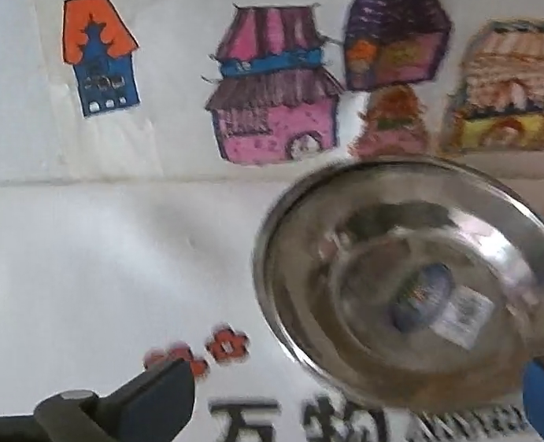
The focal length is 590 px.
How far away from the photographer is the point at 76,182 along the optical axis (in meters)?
0.369

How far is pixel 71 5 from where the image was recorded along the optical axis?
11.18 inches

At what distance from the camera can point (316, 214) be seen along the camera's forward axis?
12.64 inches

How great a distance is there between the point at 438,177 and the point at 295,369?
13.9 centimetres

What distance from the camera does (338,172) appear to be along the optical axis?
334 mm

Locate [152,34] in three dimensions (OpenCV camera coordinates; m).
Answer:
(-0.066, -0.098, 0.299)

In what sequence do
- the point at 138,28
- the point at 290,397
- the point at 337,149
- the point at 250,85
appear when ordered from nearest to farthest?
the point at 290,397 < the point at 138,28 < the point at 250,85 < the point at 337,149

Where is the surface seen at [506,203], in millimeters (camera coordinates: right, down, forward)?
(132, -10, 315)

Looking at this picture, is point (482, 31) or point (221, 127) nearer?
point (482, 31)

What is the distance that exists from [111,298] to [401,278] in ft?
0.517

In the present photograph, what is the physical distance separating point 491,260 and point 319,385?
11.9 cm

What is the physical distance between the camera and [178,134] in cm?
35.0

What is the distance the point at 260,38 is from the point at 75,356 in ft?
0.628

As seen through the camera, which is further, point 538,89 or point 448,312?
point 538,89

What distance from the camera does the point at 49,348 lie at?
29.3cm

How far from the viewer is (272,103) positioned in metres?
0.332

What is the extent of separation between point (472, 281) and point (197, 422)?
0.161 m

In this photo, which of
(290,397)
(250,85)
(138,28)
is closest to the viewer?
(290,397)

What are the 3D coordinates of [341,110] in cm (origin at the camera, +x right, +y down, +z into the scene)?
(3.9, -6.4, 33.5)

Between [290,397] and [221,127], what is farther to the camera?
[221,127]

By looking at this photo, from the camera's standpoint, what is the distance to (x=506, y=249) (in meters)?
0.306

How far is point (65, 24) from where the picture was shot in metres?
0.292

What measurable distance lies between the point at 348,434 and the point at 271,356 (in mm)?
56
